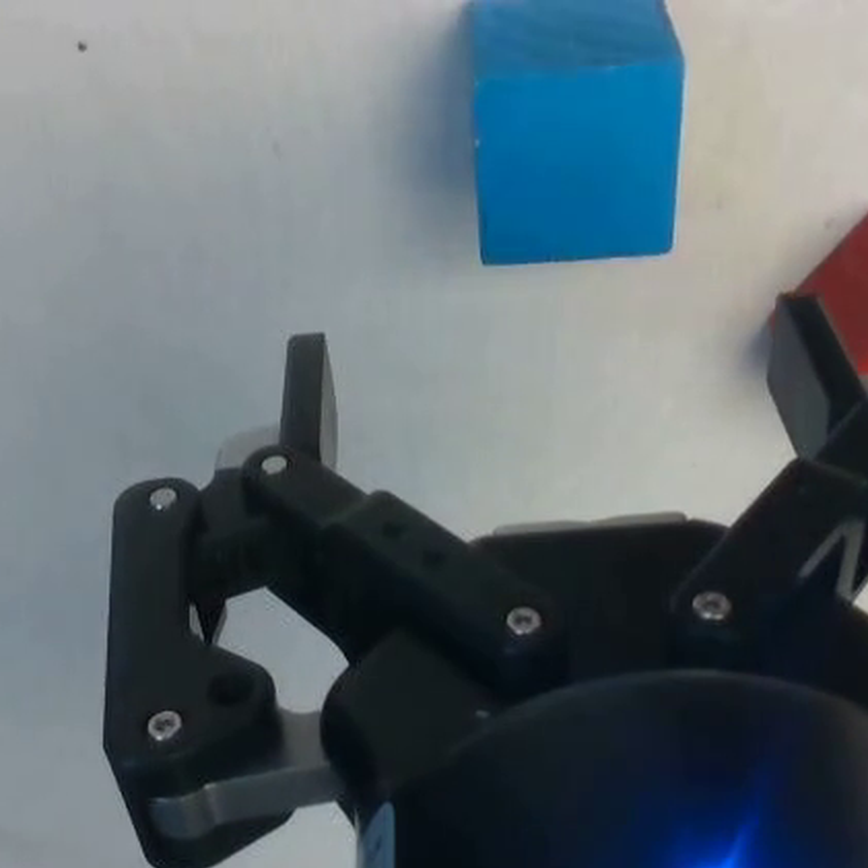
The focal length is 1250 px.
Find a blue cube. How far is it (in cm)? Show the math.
Pixel: (576, 77)
Opposite edges: (474, 132), (678, 126)
Apparent span = √((678 - 474)² + (132 - 126)²) = 204 px
Actual span ≈ 4.7 cm
Depth = focal length · actual span / apparent span = 1250 · 4.7 / 204 = 28.8 cm
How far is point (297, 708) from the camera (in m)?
0.512
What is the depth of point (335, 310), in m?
0.387
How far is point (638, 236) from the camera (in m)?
0.312
